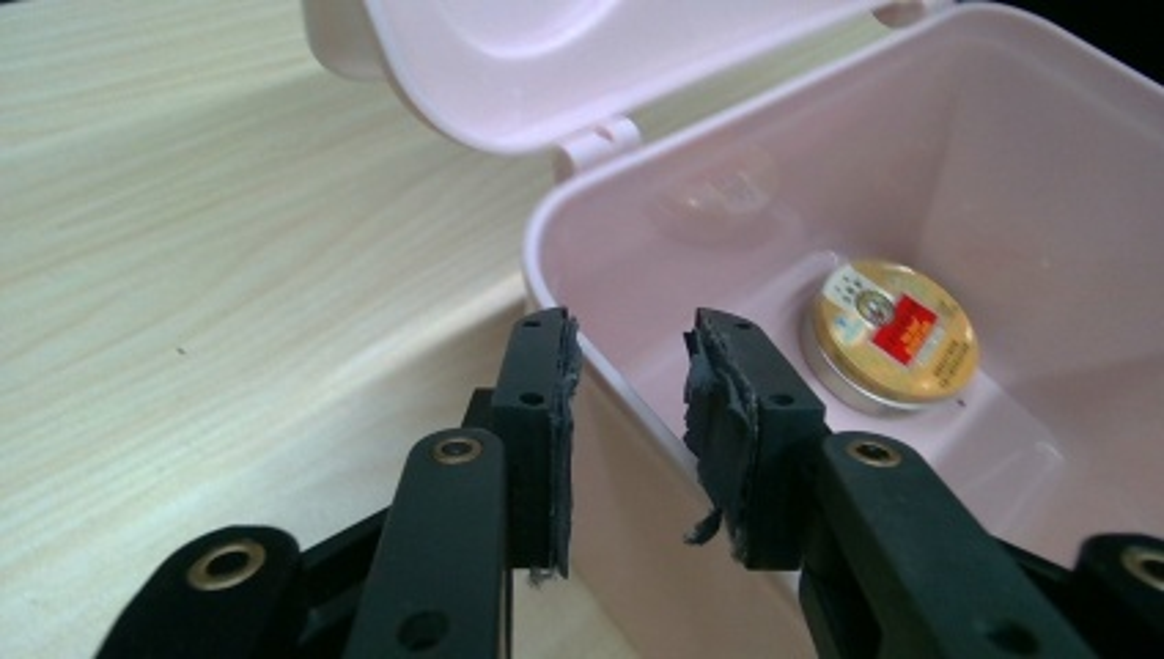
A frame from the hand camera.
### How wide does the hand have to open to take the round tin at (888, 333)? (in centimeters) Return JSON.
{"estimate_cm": 6.6}

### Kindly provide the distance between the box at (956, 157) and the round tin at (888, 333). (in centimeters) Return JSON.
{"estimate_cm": 7.6}

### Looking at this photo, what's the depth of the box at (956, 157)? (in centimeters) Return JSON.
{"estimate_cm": 24.0}

